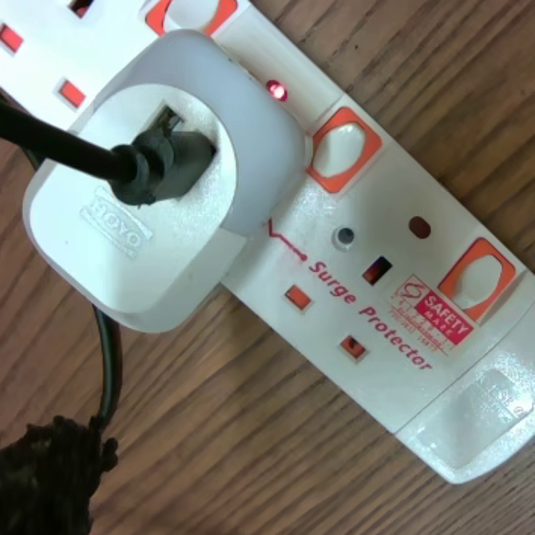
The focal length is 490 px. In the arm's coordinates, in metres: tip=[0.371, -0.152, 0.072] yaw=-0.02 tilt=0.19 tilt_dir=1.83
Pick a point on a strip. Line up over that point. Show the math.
Strip: pixel (432, 315)
Going straight down, the gripper lands at: (348, 344)
Error right in the image ~ 0.024 m
Error up in the image ~ 0.010 m
Image right, in the arm's axes = (cos(yaw), sin(yaw)) = (cos(-0.02), sin(-0.02)) = (1.000, -0.020)
Image up, in the arm's axes = (-sin(yaw), cos(yaw)) = (0.020, 1.000)
Move = error right * image right + error up * image up = 0.024 * (1.000, -0.020) + 0.010 * (0.020, 1.000) = (0.024, 0.010) m
New position = tip + move = (0.371, -0.152) + (0.024, 0.010) = (0.395, -0.142) m
Distance to move = sqrt(0.024**2 + 0.010**2) = 0.026 m
Lined up to begin with (within 0.02 m)? 0.026 >= 0.02, so no
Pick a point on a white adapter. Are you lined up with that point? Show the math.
White adapter: pixel (163, 253)
Going straight down, the gripper lands at: (348, 344)
Error right in the image ~ -0.041 m
Error up in the image ~ 0.033 m
Image right, in the arm's axes = (cos(yaw), sin(yaw)) = (cos(-0.02), sin(-0.02)) = (1.000, -0.020)
Image up, in the arm's axes = (-sin(yaw), cos(yaw)) = (0.020, 1.000)
Move = error right * image right + error up * image up = -0.041 * (1.000, -0.020) + 0.033 * (0.020, 1.000) = (-0.040, 0.034) m
New position = tip + move = (0.371, -0.152) + (-0.040, 0.034) = (0.331, -0.118) m
Distance to move = sqrt((-0.040)**2 + 0.034**2) = 0.052 m
Lined up (within 0.02 m)? 0.052 >= 0.02, so no
